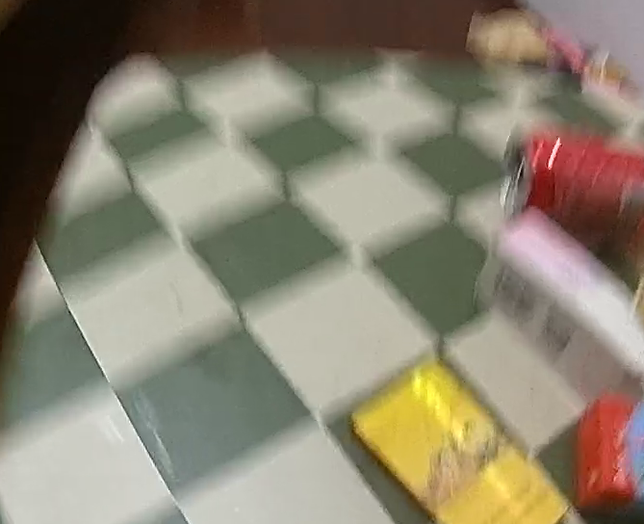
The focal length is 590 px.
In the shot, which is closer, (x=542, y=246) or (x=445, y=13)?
(x=542, y=246)

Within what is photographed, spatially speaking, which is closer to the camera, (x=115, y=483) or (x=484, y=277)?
(x=115, y=483)

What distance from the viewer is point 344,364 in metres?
0.291

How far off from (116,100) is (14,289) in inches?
22.72

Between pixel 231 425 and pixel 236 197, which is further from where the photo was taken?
pixel 236 197

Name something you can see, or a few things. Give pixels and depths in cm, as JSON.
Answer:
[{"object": "red can", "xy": [594, 186], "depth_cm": 32.0}, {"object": "yellow flat packet", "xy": [459, 484], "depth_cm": 24.0}, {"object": "green-and-white checkered table", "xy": [218, 364], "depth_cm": 28.8}, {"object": "pink-white box", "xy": [570, 301], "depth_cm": 27.3}]

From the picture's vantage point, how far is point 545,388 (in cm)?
28.7

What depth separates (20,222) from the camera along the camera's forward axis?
99.5cm

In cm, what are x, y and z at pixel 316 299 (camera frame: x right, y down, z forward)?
(-0.3, 2.0, 31.7)

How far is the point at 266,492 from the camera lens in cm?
24.4

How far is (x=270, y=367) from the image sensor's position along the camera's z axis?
288mm

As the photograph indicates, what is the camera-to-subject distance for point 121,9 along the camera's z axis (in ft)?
5.320

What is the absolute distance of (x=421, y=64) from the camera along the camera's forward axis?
0.497 meters

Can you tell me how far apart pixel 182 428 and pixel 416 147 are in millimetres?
255

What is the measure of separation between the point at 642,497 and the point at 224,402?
0.202 metres

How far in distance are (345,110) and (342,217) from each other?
0.120 meters

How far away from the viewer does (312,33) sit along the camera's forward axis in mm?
1470

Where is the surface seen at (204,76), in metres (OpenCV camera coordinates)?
(-0.091, -0.159, 0.475)
